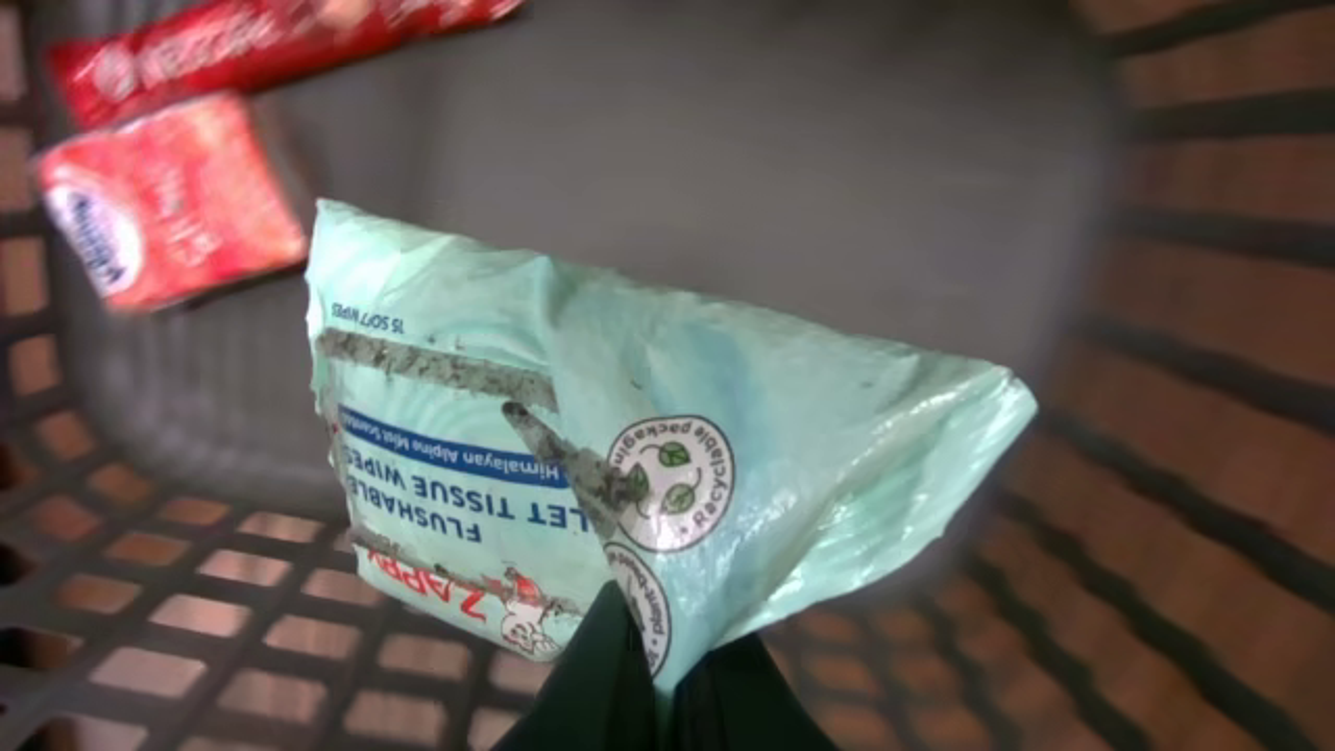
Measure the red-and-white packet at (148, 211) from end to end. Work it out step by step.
Actual span ≈ 7.2 cm
Endpoints: (67, 238), (273, 171)
Apparent span = √((273 - 67)² + (238 - 171)²) = 217 px
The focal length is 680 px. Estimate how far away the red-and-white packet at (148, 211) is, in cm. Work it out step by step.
Depth = focal length × actual span / apparent span = 680 × 7.2 / 217 = 22.6 cm
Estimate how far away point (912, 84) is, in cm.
22.7
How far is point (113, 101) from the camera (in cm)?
22.5
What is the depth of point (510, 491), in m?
0.099
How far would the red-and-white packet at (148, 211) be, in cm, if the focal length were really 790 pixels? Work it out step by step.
Depth = focal length × actual span / apparent span = 790 × 7.2 / 217 = 26.2 cm
